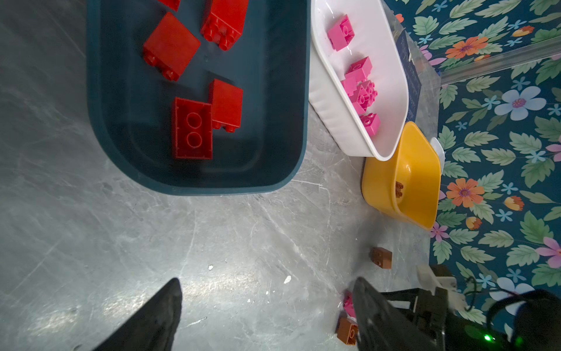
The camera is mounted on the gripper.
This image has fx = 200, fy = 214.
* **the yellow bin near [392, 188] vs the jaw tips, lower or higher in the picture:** Higher.
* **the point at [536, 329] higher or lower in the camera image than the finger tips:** Lower.
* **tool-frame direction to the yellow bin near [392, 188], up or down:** Down.
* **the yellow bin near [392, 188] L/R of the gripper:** Right.
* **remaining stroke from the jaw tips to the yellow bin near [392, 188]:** 21.6 centimetres.
